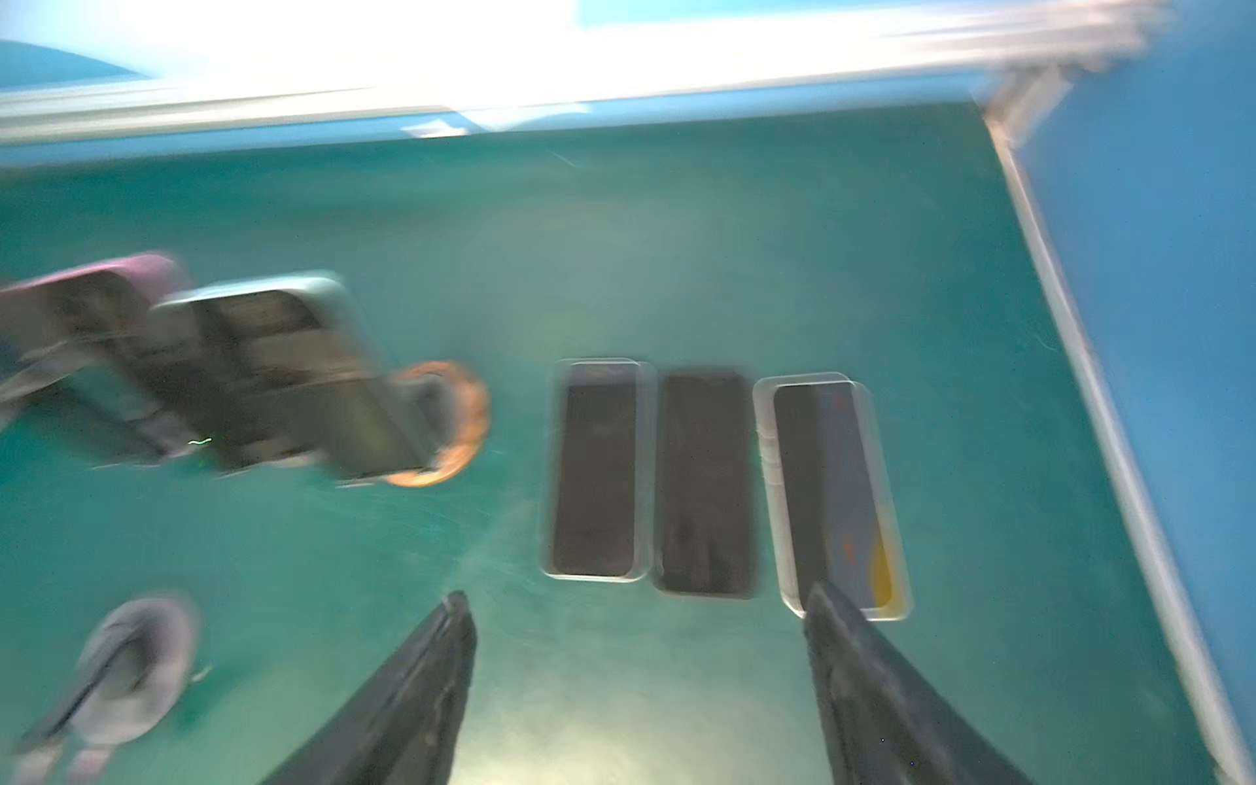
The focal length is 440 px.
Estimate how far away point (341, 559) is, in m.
0.33
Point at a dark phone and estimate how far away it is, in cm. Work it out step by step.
Position in the image: (704, 532)
Endpoints: (657, 483), (750, 481)
Size in the image = sqrt((750 - 657)^2 + (483 - 481)^2) = 93 px
Actual size: about 6.6 cm
Depth = focal length * actual size / size in the image = 440 * 6.6 / 93 = 31.2 cm
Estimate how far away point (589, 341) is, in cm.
36.7
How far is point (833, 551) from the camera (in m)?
0.29
